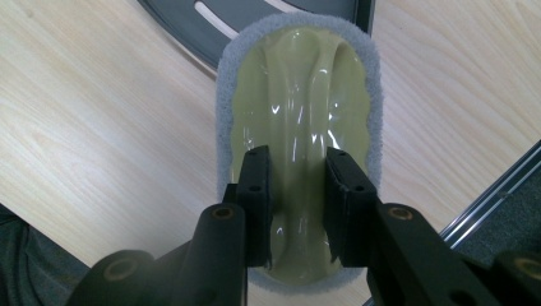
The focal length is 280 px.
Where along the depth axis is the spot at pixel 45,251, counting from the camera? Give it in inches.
The spot at pixel 45,251 sits about 13.8 inches away.
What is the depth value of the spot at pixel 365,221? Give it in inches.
Around 3.1 inches.
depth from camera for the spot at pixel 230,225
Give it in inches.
Estimated at 2.6 inches.
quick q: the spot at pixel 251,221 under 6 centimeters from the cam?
no
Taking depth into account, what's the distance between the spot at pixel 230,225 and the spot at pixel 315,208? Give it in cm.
About 3.8 centimeters apart.
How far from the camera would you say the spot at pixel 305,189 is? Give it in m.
0.094 meters from the camera.
